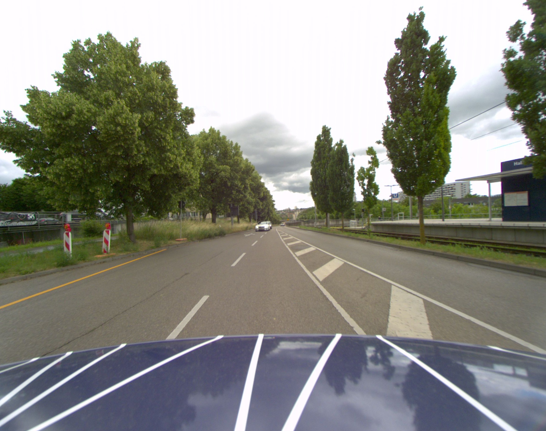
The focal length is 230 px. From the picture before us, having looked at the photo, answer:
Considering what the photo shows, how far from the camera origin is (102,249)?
11.3m

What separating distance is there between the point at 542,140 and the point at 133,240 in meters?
16.4

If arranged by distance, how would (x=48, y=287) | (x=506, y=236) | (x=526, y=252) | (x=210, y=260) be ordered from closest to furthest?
1. (x=48, y=287)
2. (x=210, y=260)
3. (x=526, y=252)
4. (x=506, y=236)

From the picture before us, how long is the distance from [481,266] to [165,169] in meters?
12.5

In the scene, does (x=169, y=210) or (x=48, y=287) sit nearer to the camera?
(x=48, y=287)

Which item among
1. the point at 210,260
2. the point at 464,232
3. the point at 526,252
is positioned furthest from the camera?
the point at 464,232

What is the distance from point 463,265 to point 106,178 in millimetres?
15454

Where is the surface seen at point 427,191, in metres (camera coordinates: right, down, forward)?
(7.08, -1.08, 10.96)

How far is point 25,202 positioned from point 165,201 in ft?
197

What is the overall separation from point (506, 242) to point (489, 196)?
4.16m

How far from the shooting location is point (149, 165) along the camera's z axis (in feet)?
34.9

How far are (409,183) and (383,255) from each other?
153 inches

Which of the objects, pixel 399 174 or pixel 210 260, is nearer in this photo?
pixel 210 260

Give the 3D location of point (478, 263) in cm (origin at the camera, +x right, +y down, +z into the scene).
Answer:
(627, 146, 735)

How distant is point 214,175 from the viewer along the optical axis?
24.4 meters

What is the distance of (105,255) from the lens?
377 inches

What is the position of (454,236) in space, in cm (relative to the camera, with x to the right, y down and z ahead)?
(1281, 147, 1692)

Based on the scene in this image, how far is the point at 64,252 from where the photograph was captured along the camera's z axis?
9.69 m

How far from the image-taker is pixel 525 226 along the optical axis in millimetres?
12037

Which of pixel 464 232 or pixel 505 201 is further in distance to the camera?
pixel 464 232

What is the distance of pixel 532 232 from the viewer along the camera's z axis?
1201 cm

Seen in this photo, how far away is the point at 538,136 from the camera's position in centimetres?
601

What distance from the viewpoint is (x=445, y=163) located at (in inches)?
421
